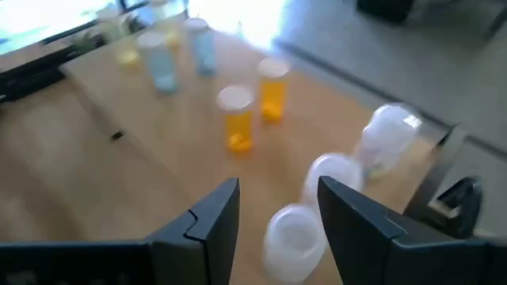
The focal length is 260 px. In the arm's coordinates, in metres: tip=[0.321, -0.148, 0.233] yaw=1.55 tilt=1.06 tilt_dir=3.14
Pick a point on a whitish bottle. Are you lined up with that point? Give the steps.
Whitish bottle: pixel (295, 233)
Where the gripper would land if it went straight down: (280, 218)
Error right in the image: about 0.007 m
Error up in the image: about -0.007 m
Image right, in the arm's axes = (cos(yaw), sin(yaw)) = (cos(1.55), sin(1.55)) = (0.021, 1.000)
Image up, in the arm's axes = (-sin(yaw), cos(yaw)) = (-1.000, 0.021)
Move = error right * image right + error up * image up = 0.007 * (0.021, 1.000) + (-0.007) * (-1.000, 0.021) = (0.007, 0.007) m
Target = tip + move = (0.321, -0.148) + (0.007, 0.007) = (0.328, -0.141) m
Distance to move = sqrt(0.007^2 + 0.007^2) = 0.010 m
Lined up (within 0.02 m)? 0.010 < 0.02, so yes
